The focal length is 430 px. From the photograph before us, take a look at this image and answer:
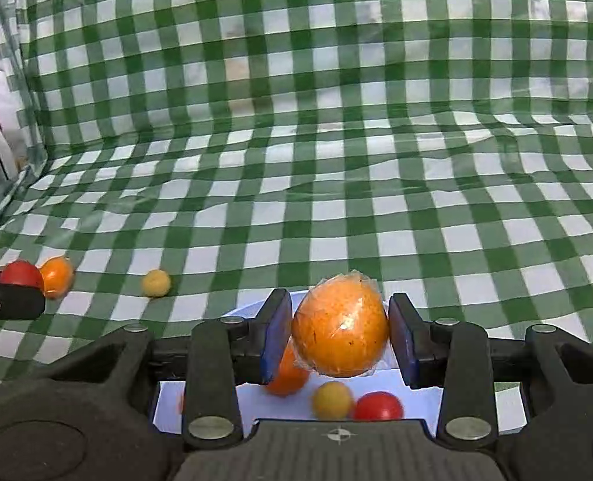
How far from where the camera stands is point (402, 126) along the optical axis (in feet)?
1.79

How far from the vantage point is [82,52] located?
1.827 ft

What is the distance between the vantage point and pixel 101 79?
0.58 metres

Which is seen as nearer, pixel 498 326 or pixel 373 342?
pixel 373 342

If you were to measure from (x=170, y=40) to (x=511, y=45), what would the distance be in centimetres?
48.0

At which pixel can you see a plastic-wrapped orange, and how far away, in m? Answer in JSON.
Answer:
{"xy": [342, 327], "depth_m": 0.124}

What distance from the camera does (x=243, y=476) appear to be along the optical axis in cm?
5.1

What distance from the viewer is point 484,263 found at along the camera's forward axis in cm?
36.1

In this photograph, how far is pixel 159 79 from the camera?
0.58 metres

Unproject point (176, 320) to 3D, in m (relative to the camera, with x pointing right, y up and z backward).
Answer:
(-0.105, -0.070, -0.368)

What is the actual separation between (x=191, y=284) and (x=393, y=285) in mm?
183

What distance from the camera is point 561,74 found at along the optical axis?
513mm

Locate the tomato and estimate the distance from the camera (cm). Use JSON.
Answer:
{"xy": [21, 273], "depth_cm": 20.6}

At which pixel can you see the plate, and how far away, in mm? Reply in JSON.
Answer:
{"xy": [421, 403], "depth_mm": 263}

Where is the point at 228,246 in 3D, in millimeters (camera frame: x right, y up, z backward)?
(-67, -7, -426)

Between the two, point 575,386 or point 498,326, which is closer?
point 575,386

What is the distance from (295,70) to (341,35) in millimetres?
79

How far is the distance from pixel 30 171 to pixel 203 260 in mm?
390

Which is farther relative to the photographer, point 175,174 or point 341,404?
point 175,174

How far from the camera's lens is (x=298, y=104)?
59.0 cm
